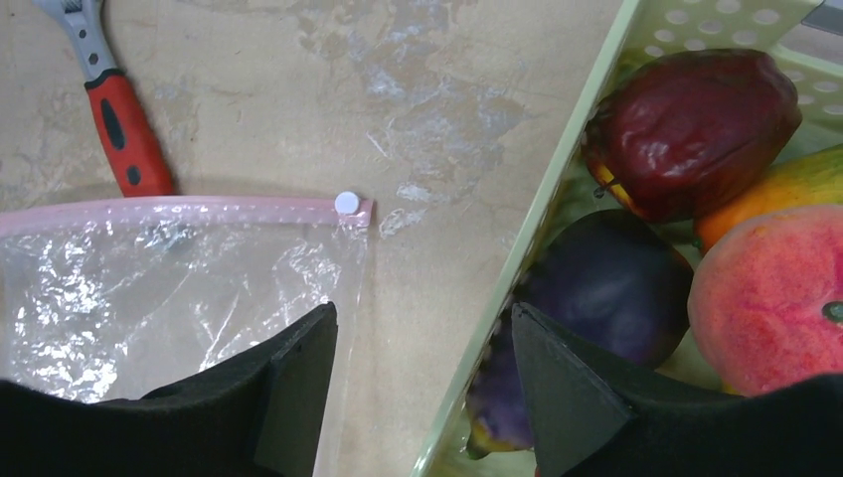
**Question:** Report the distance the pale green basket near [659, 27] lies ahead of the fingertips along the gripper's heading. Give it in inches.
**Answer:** 5.0

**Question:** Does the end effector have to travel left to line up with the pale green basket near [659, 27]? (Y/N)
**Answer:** N.

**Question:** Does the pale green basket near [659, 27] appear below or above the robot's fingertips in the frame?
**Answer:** Above.

